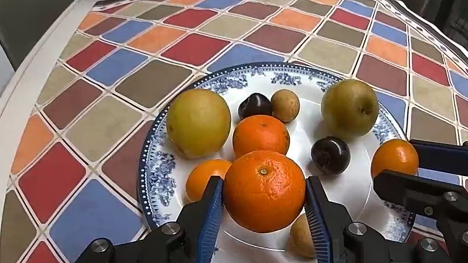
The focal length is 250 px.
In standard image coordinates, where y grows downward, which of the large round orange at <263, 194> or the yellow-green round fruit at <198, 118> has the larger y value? the large round orange
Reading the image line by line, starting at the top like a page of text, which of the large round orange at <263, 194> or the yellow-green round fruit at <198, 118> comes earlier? the yellow-green round fruit
